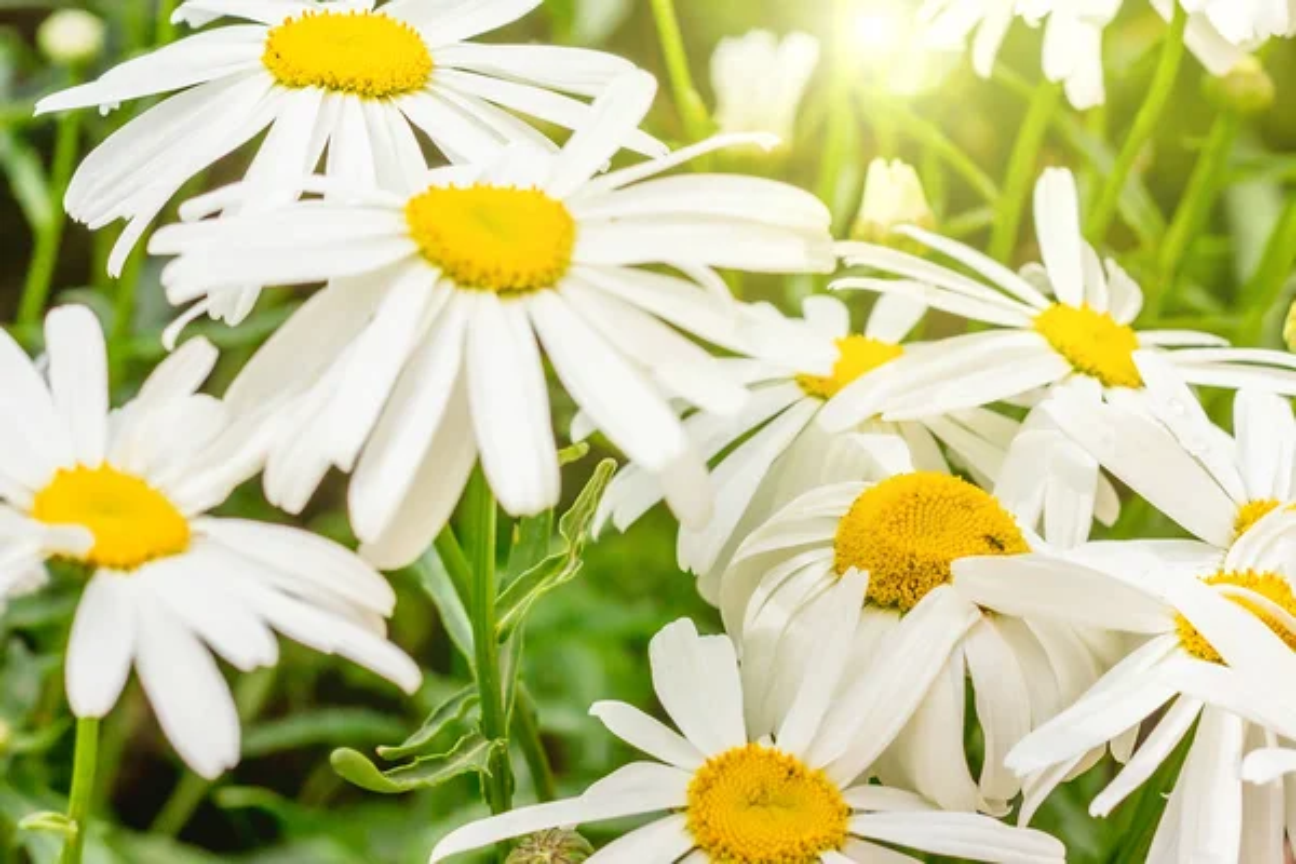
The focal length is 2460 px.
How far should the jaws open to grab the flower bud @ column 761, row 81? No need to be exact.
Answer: 2 cm
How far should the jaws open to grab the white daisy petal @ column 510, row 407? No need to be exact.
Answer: 1 cm
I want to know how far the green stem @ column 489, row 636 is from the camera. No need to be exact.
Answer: 34 cm
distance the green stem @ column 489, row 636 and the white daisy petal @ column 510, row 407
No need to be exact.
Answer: 5 cm
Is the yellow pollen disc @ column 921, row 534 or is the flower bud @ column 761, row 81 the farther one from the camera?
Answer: the flower bud
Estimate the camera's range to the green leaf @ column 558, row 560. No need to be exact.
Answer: 35 cm
